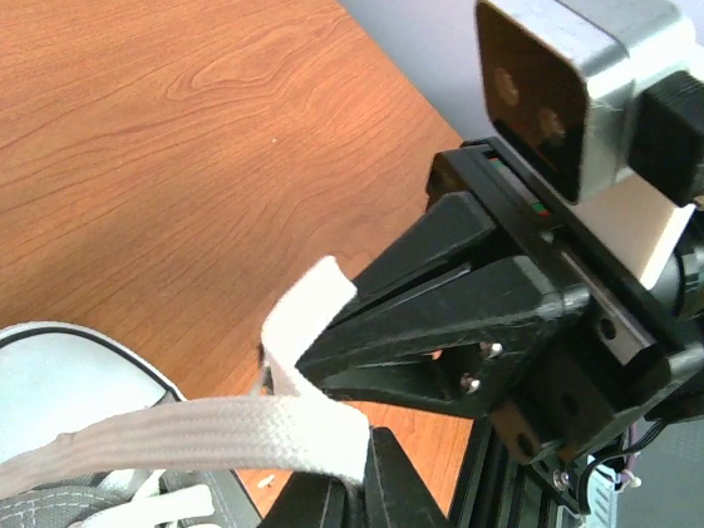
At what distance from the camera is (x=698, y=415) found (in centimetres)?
33.9

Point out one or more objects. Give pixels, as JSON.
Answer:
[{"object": "flat white lace", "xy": [207, 439]}]

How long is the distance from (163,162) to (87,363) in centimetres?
15.8

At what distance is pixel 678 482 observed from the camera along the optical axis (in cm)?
51.3

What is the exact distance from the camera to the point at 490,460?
0.354 meters

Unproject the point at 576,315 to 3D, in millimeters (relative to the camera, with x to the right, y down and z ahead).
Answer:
(61, 14, 131)

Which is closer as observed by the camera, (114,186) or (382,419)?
(114,186)

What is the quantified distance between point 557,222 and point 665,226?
3.1 cm

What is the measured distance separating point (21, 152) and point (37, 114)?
0.095 ft

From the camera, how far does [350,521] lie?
7.0cm

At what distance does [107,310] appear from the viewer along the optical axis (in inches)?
9.35

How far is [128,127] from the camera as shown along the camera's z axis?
30.0cm

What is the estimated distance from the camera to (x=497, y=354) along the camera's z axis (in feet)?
0.451

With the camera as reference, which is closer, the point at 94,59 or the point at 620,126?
the point at 620,126

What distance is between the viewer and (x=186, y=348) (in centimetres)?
25.3

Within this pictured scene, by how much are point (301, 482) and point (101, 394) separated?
0.458 feet

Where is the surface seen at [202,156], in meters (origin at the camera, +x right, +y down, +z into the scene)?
(-0.099, -0.071, 0.326)

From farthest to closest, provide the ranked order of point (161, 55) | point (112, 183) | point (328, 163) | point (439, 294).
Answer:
1. point (328, 163)
2. point (161, 55)
3. point (112, 183)
4. point (439, 294)
